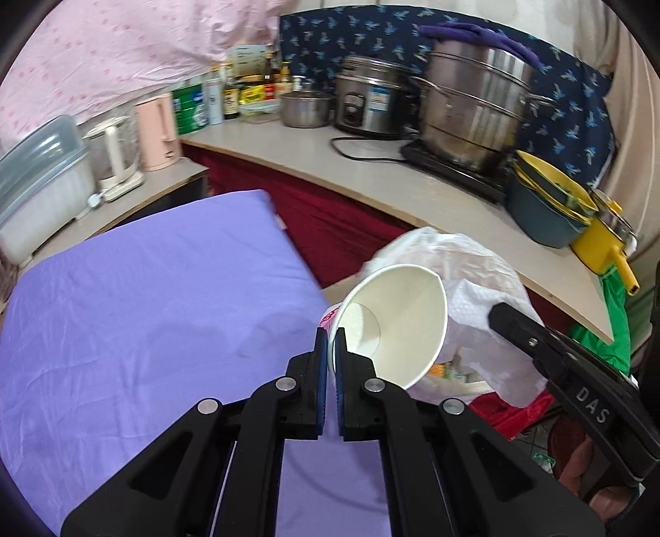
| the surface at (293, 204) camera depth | 65.5 centimeters |
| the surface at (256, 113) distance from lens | 77.5 centimeters |
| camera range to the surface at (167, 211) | 41.8 centimeters |
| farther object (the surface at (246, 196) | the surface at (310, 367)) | The surface at (246, 196) |
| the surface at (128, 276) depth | 29.6 centimeters |
